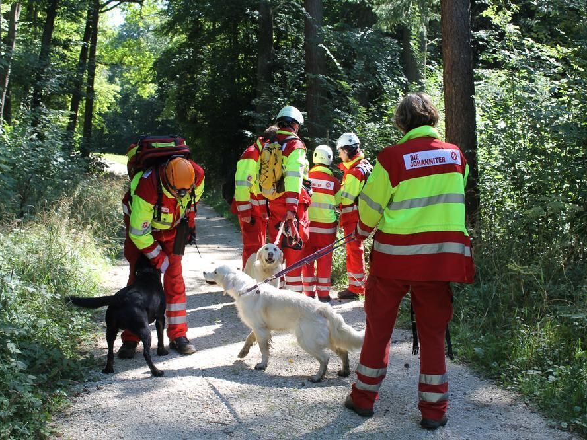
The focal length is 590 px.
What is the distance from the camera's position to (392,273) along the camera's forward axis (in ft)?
14.5

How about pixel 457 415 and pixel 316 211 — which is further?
pixel 316 211

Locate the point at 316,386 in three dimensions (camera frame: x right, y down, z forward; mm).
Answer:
(207, 1520, 5346)

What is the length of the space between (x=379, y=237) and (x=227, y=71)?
19287 millimetres

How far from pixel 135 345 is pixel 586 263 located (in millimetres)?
5089

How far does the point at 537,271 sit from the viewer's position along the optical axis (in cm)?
673

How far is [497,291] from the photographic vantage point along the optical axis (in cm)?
690

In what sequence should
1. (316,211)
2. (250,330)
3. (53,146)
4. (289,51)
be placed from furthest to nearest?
1. (289,51)
2. (53,146)
3. (316,211)
4. (250,330)

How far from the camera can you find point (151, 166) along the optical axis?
6.06 m

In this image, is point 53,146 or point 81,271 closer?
point 81,271

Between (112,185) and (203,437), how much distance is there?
13.9 meters

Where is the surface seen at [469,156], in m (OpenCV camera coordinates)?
(2.62, -0.94, 8.80)

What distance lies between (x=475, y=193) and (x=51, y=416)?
649 cm

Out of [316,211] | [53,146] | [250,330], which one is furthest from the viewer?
[53,146]

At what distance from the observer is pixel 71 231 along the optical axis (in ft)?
31.9

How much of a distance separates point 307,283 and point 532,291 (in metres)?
3.13

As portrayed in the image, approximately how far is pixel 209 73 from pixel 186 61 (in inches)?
57.1

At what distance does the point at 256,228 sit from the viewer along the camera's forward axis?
322 inches

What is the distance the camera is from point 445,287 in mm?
4470

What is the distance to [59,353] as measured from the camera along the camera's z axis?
5452mm

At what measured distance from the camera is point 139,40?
35.7 meters

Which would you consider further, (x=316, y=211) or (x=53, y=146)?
(x=53, y=146)

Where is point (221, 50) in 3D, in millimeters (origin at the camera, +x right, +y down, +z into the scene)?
(-2847, -6667, 23048)
